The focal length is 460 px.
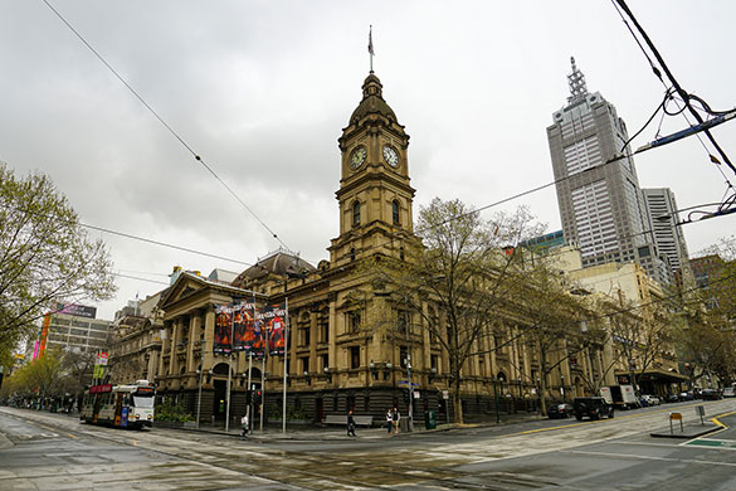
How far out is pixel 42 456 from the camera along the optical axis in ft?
54.5

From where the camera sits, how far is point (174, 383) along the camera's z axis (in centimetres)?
5625

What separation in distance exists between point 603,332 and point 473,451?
44.1m

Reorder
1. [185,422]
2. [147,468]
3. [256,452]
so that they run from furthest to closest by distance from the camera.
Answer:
[185,422] → [256,452] → [147,468]

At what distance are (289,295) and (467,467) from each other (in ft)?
130

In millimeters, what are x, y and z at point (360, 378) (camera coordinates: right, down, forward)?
(-655, 11524, 39897)

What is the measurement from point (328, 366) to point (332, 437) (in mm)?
14149

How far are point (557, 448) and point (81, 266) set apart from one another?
24.7m

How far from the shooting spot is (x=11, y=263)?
2256 cm

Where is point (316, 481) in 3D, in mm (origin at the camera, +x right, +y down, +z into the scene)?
(-1285, 5875, 11455)

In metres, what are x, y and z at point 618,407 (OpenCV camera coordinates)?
(31.50, 20.34, 57.60)

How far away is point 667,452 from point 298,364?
3713 cm

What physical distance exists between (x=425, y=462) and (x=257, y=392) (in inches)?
813

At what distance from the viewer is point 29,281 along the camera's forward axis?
2411cm

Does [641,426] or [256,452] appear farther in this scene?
[641,426]

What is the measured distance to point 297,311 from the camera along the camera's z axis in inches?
1988

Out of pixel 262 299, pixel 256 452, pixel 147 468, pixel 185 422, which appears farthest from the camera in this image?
pixel 262 299

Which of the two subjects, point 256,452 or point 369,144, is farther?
point 369,144

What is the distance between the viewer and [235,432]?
35403 millimetres

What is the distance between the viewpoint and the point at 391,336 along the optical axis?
38654mm

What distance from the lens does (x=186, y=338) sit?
58614 mm

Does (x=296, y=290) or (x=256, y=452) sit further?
(x=296, y=290)

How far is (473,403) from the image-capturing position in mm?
46325
